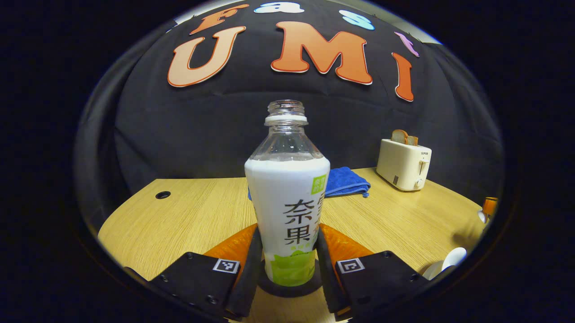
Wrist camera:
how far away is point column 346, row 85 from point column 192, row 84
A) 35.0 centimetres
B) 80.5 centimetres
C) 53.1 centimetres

C)

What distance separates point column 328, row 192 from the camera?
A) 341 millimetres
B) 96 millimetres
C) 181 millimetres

A)

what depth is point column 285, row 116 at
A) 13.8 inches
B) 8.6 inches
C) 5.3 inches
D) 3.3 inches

D)

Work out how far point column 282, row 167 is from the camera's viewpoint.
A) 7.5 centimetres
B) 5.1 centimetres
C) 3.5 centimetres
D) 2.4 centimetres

A)

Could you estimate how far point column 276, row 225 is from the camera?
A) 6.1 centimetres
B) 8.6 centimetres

B)

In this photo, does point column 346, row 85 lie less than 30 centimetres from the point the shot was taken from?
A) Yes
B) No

B)

